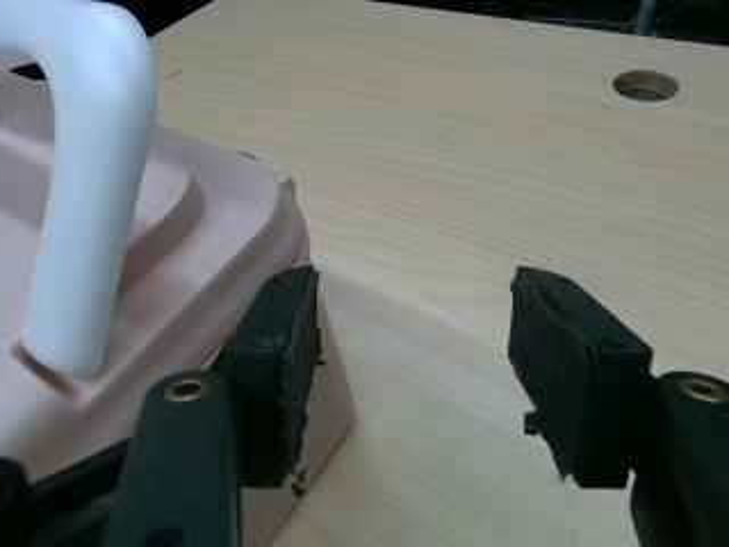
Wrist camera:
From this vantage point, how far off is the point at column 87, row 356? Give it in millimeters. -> about 113 millimeters
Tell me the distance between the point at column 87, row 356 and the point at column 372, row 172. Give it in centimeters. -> about 28.9 centimeters
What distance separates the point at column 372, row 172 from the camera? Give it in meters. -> about 0.376 meters
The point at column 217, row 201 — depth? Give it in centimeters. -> about 15.4 centimeters
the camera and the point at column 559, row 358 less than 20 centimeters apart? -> yes
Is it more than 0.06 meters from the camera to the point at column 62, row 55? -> yes
